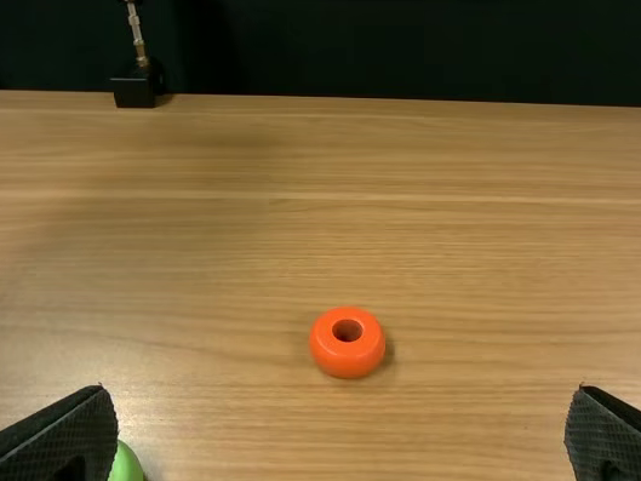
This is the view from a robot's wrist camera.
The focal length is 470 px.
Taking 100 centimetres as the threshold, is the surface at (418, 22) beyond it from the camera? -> No
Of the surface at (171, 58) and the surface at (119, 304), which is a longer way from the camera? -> The surface at (171, 58)
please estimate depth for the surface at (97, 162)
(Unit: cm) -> 45.8 centimetres
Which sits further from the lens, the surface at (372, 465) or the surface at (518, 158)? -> The surface at (518, 158)
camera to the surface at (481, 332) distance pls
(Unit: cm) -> 29.3 centimetres
